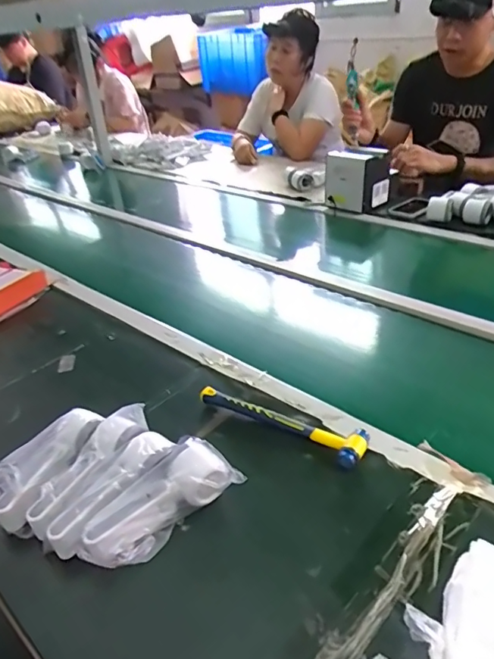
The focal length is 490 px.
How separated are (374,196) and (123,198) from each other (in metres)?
1.155

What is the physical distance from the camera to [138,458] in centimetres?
56.9

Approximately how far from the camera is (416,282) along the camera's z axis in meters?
1.848

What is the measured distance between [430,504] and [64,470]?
422mm

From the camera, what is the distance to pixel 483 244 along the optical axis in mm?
1167

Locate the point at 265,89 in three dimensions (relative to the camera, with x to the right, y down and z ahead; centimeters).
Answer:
(7.2, -92.8, 191.4)

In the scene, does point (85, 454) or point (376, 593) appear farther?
point (85, 454)

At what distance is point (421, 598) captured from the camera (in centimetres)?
46.1

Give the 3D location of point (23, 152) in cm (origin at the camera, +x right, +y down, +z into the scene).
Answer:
(-104.7, -83.0, 232.1)

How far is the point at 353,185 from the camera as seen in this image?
4.273 feet

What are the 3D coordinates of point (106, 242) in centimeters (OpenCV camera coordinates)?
(-44.5, -27.5, 156.6)

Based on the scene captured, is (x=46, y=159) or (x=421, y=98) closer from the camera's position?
(x=421, y=98)

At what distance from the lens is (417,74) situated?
1.579 meters

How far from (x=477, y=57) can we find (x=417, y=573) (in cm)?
143.3

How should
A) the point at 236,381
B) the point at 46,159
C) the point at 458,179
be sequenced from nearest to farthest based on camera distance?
the point at 236,381, the point at 458,179, the point at 46,159

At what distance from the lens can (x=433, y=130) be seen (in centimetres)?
164.0

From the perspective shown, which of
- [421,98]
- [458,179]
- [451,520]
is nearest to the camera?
[451,520]

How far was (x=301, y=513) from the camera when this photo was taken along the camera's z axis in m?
0.562

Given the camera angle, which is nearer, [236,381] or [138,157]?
[236,381]

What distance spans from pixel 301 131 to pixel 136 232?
2.559 feet

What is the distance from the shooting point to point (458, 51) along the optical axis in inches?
53.00

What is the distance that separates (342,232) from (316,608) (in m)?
1.080

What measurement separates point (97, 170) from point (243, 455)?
1.624 meters
